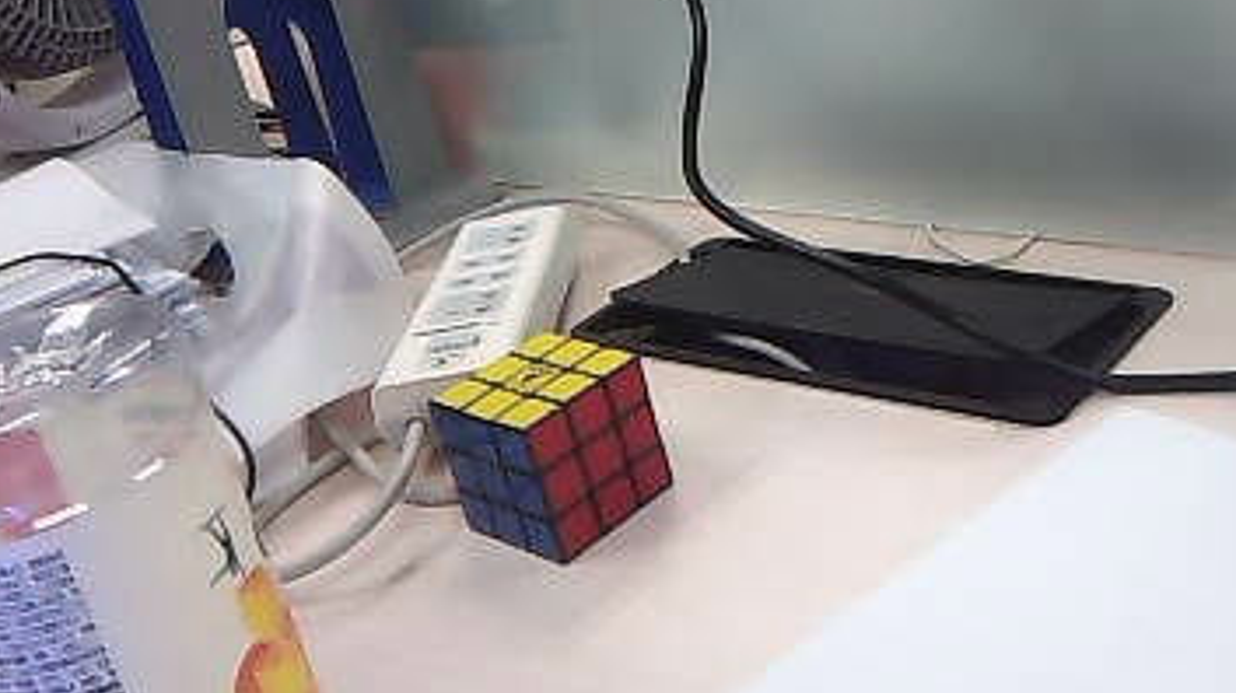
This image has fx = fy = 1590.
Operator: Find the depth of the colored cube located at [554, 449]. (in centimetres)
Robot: Roughly 57.0 cm.
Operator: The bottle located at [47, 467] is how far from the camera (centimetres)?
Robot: 30.2 cm or so.
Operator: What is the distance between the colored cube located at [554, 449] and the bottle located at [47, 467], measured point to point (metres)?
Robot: The distance is about 0.275 m.
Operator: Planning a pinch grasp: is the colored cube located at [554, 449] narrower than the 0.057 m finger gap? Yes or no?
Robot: No.
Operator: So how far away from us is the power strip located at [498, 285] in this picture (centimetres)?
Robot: Around 73.0 cm.
